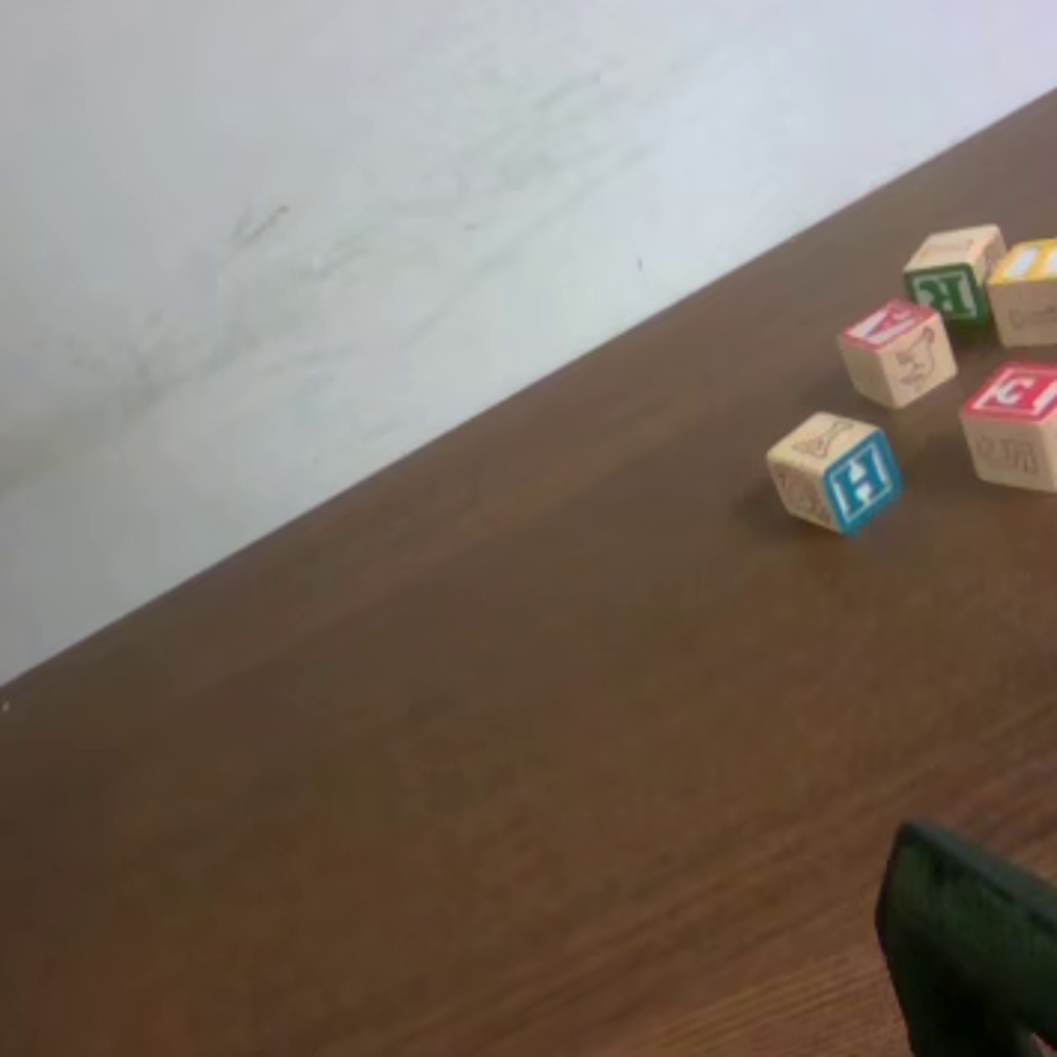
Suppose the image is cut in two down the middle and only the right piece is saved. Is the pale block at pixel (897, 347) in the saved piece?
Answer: Yes.
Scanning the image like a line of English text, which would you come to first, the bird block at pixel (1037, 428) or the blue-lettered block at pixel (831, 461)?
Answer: The blue-lettered block.
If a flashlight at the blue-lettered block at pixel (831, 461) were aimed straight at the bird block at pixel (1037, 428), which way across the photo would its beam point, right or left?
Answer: Right.
